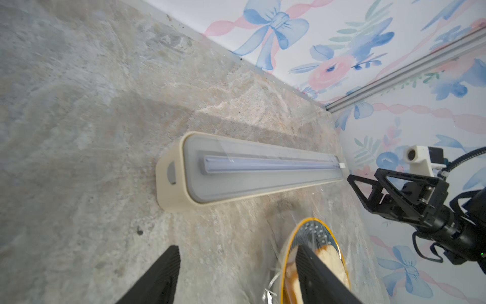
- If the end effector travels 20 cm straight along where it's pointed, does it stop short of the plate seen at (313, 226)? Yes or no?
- no
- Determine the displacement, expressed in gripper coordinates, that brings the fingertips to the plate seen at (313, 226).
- right 11.7 cm, then down 12.9 cm, then forward 13.0 cm
